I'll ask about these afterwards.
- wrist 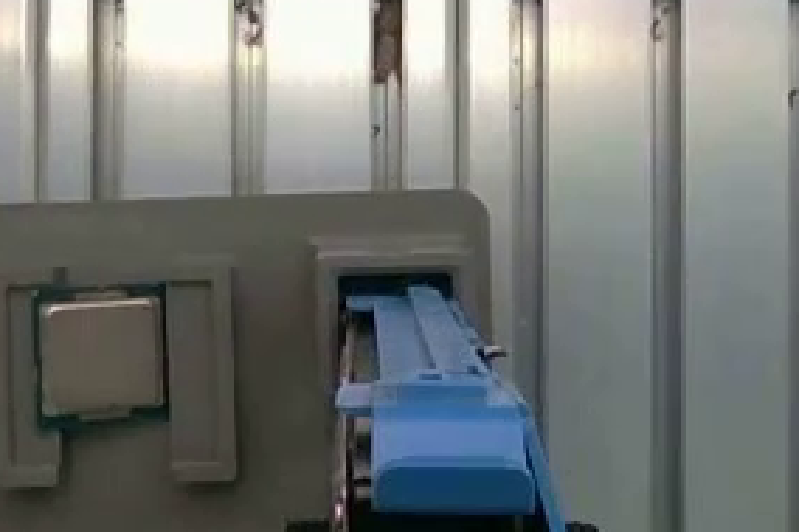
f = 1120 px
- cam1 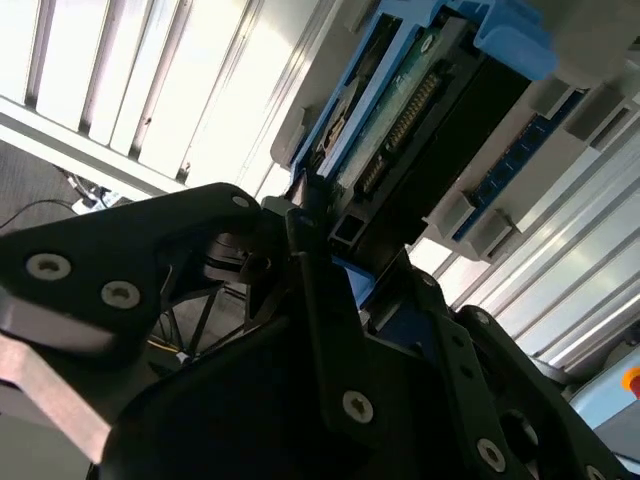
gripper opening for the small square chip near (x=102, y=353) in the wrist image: 32 millimeters
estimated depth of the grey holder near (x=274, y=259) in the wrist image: 308 millimeters
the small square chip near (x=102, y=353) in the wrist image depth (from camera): 299 millimeters
